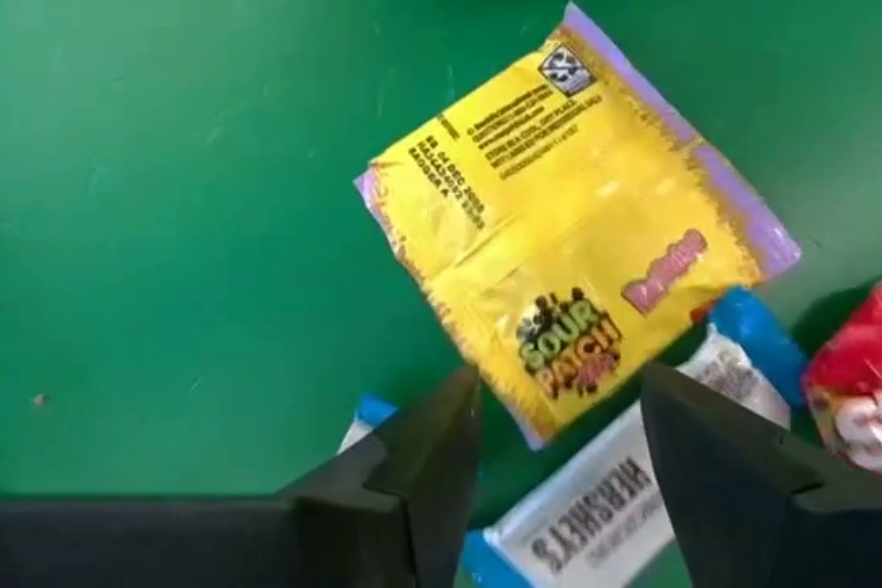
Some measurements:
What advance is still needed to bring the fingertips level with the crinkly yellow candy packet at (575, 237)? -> Close to 0.021 metres.
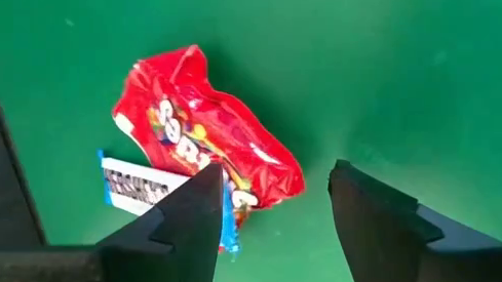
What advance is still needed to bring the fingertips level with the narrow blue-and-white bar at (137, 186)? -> Close to 0.047 metres.
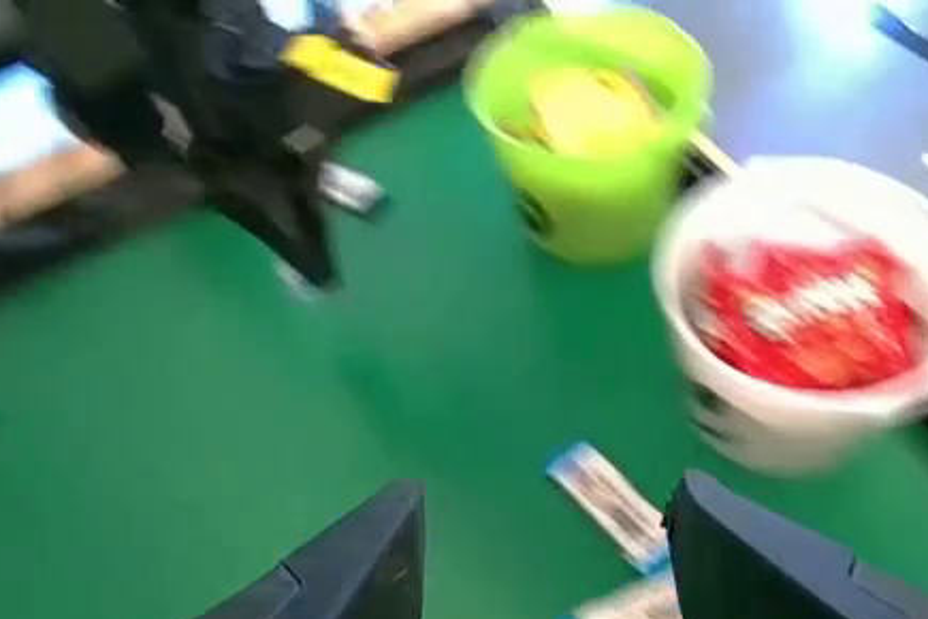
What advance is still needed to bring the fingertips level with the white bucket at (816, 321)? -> Close to 0.226 metres.
